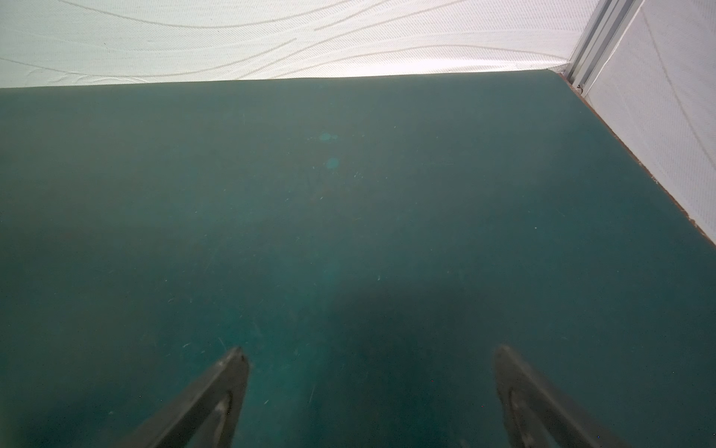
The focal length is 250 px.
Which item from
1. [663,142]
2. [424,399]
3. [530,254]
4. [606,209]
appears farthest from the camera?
[663,142]

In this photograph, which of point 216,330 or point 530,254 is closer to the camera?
point 216,330

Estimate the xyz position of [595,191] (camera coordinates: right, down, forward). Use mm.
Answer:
(208, -23, 231)

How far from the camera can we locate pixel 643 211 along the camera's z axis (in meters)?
0.22

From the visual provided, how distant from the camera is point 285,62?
376mm

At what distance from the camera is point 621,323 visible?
0.541 ft

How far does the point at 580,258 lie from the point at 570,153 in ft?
0.41

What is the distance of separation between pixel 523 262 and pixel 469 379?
9.2 centimetres

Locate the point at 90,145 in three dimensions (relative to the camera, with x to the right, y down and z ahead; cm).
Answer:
(-32.4, -7.9, 29.2)

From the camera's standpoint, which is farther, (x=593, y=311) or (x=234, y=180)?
(x=234, y=180)

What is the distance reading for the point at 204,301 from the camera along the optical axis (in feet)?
0.59

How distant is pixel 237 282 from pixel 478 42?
409mm

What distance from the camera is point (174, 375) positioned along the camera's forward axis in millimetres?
154

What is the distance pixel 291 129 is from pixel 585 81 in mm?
421

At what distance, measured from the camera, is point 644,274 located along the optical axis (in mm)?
184

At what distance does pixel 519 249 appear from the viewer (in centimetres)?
19.9

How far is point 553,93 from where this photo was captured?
327mm

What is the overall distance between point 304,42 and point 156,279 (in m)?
0.33

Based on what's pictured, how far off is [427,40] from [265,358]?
39.9 centimetres

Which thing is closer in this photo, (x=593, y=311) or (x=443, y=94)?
(x=593, y=311)

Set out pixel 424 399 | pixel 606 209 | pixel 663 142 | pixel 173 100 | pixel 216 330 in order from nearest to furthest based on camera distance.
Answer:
pixel 424 399 < pixel 216 330 < pixel 606 209 < pixel 663 142 < pixel 173 100

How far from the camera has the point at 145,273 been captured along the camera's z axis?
0.20m

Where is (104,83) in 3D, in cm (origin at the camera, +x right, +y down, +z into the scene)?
(-41.8, -19.9, 39.8)
